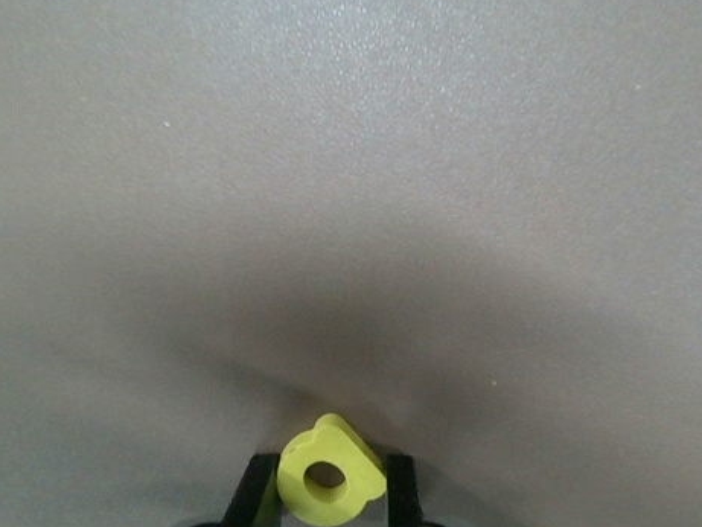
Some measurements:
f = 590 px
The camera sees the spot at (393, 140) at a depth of 5.5 inches.
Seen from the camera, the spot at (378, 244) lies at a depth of 5.7 inches.
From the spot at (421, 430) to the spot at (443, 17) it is 4.0 inches.
